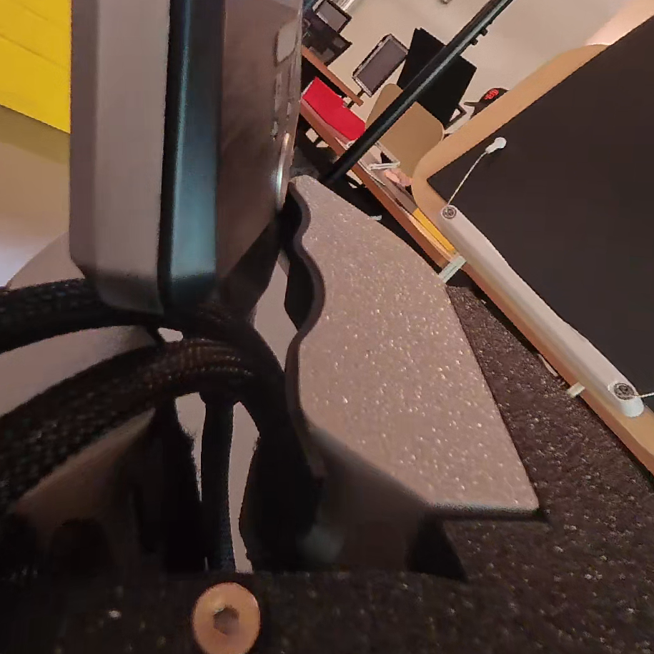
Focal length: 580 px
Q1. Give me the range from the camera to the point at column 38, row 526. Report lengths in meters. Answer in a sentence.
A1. The range from the camera to the point at column 38, row 526 is 0.064 meters.

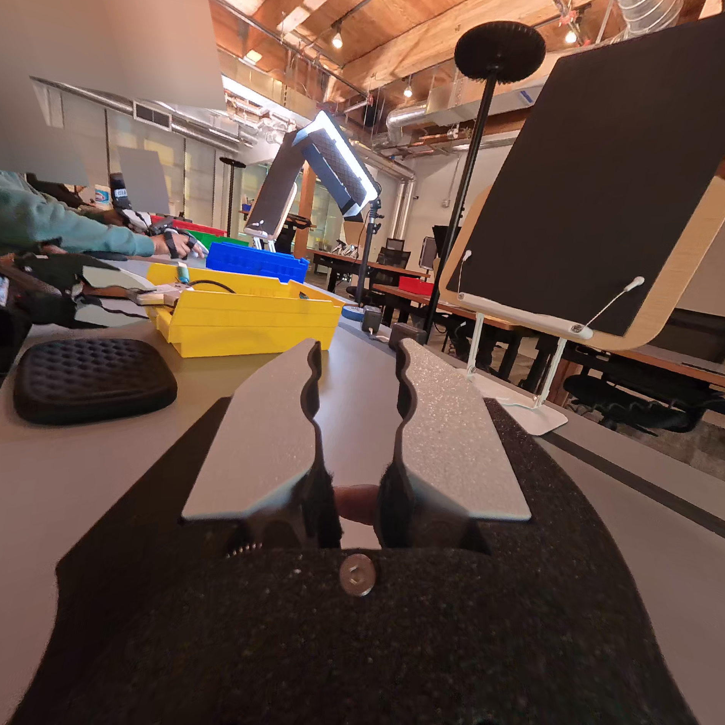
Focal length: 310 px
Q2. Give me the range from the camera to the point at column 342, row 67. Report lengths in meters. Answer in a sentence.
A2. The range from the camera to the point at column 342, row 67 is 4.539 meters.

